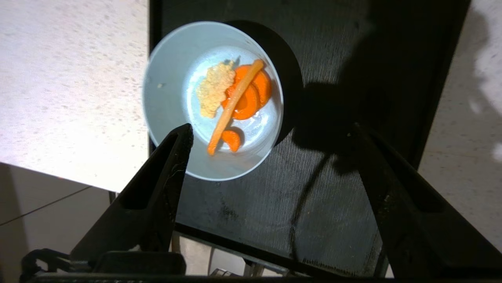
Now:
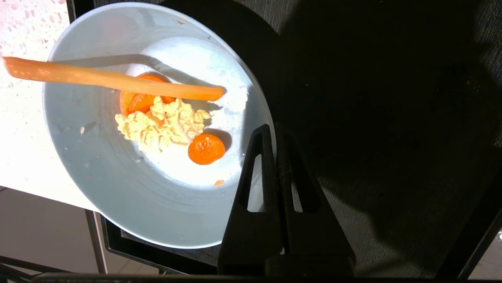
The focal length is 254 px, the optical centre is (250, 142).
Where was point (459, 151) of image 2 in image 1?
[392, 144]
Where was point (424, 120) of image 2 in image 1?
[367, 124]
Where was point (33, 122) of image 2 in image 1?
[105, 134]
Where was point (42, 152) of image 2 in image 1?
[107, 155]
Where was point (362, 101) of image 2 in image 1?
[326, 112]
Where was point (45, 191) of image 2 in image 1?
[105, 186]
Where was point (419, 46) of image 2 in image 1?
[356, 77]
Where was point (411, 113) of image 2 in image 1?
[358, 119]
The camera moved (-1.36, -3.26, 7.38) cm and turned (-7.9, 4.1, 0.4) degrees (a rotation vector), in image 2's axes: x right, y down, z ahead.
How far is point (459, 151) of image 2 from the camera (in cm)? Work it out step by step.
In image 1: (392, 144)
Lens distortion: small
Corrected for the turn = (392, 144) rotated by (7.9, -4.1, -0.4) degrees = (370, 108)
Shift in x = 370 - 459 = -89 px
Pixels from centre = 370 - 250 = 120 px
Depth = (focal length × move right - pixels from centre × move ahead) / shift = (254 × (-1.36) - 120 × 7.38) / (-89) = (-345.44 - 885.6) / (-89) = -1231.04 / (-89) = 13.8 cm
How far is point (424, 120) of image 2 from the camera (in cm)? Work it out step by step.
In image 1: (367, 124)
Lens distortion: small
Corrected for the turn = (367, 124) rotated by (7.9, -4.1, -0.4) degrees = (347, 89)
Shift in x = 347 - 424 = -77 px
Pixels from centre = 347 - 250 = 97 px
Depth = (focal length × move right - pixels from centre × move ahead) / shift = (254 × (-1.36) - 97 × 7.38) / (-77) = (-345.44 - 715.86) / (-77) = -1061.3 / (-77) = 13.8 cm
